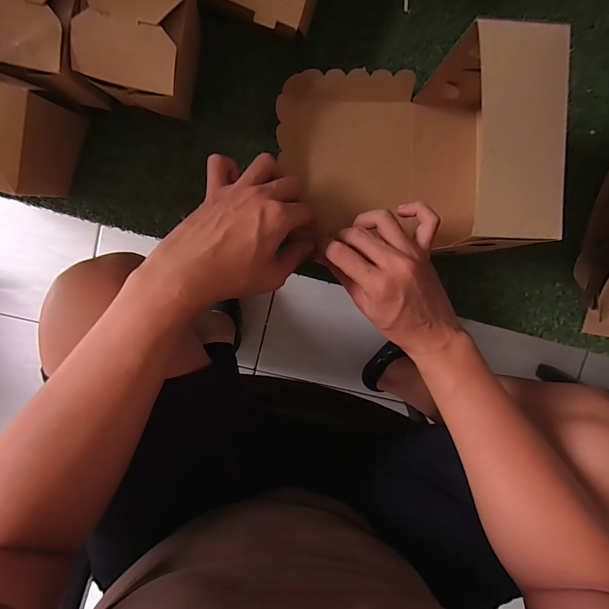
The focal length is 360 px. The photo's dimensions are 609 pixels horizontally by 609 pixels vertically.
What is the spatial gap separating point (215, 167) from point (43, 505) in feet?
0.956

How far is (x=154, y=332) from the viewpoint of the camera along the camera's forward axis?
0.866 ft

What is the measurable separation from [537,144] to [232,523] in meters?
0.421

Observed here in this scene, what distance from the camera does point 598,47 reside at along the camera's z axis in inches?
15.72

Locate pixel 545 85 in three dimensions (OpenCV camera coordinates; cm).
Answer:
(18.4, -16.7, 27.1)

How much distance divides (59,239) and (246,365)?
1.636 feet

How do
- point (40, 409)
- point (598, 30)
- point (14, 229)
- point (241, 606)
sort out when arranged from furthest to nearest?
point (14, 229) > point (598, 30) > point (40, 409) > point (241, 606)

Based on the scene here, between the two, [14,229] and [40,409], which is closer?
[40,409]

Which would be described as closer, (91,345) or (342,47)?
(91,345)

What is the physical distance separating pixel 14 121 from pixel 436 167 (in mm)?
388

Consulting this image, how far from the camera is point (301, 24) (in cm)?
32.8

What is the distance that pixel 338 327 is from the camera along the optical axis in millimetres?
851

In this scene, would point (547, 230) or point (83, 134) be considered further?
point (83, 134)

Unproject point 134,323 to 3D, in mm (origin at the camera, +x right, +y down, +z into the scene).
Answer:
(-124, 14, 260)

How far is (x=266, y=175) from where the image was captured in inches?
13.04

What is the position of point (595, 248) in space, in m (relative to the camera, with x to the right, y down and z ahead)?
(0.345, -0.067, 0.422)

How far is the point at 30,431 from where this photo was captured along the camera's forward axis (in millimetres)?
253

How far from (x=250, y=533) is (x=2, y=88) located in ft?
1.360

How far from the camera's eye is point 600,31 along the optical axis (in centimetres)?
39.9

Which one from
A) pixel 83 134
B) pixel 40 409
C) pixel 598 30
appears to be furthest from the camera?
pixel 598 30

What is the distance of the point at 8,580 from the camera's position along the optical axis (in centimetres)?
23.1

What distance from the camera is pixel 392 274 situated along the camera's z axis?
31.3 cm

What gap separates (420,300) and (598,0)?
409 millimetres
